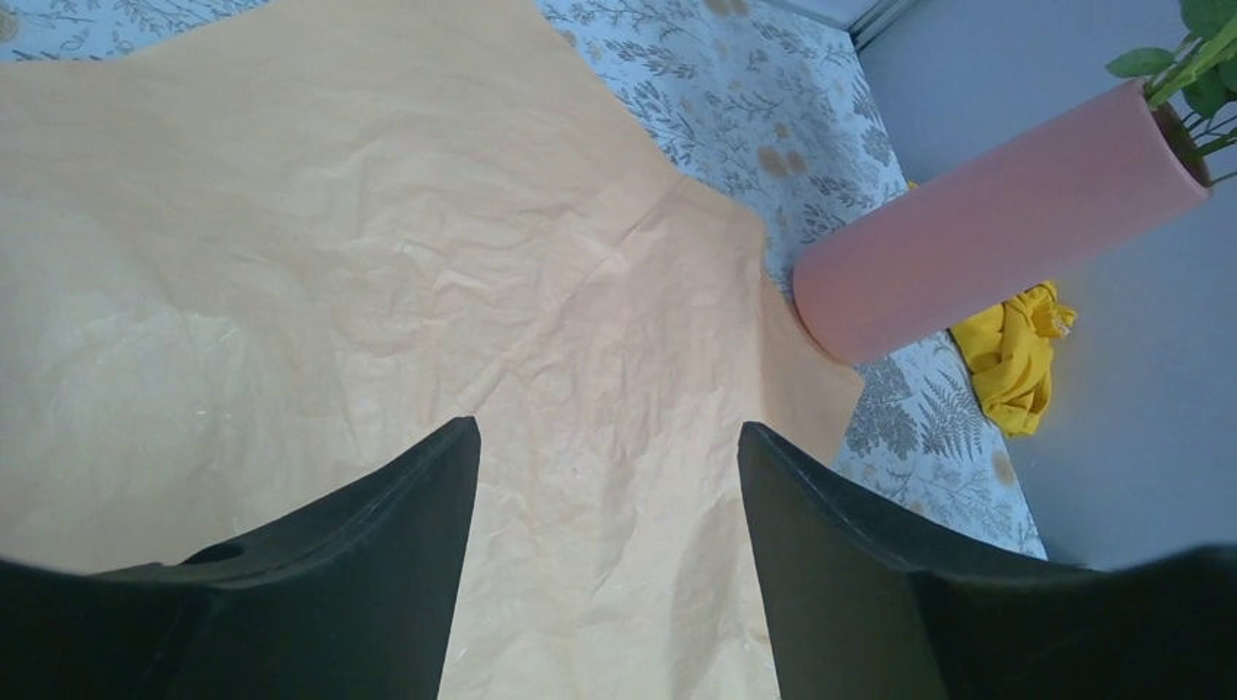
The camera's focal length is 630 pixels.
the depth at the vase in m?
0.391
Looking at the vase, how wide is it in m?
0.100
